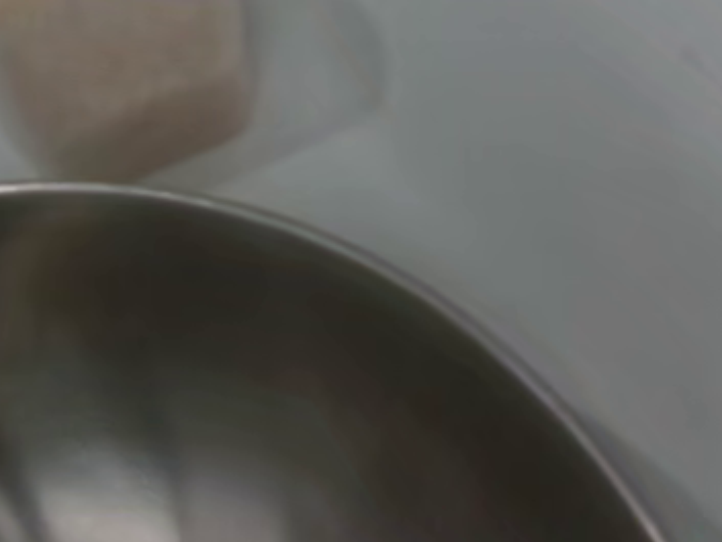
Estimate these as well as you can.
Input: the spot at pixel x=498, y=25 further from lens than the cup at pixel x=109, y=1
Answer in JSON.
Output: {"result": true}
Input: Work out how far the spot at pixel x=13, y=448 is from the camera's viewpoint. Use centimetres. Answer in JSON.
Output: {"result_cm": 25.4}
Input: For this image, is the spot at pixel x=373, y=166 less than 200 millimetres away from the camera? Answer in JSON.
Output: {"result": false}
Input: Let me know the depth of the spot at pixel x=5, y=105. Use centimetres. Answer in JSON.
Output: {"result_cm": 27.6}
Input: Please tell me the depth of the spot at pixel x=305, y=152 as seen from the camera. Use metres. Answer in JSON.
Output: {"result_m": 0.313}
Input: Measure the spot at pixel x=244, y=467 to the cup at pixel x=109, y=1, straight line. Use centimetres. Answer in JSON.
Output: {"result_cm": 10.3}
